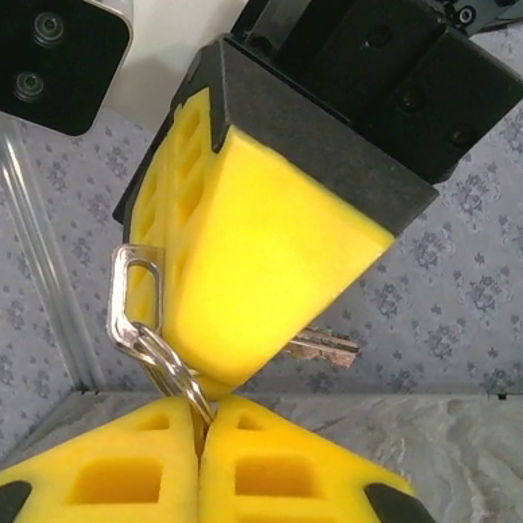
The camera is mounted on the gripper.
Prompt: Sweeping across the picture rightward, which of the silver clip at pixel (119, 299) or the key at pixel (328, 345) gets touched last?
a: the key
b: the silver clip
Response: a

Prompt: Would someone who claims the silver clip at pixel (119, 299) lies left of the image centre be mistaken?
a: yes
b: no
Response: b

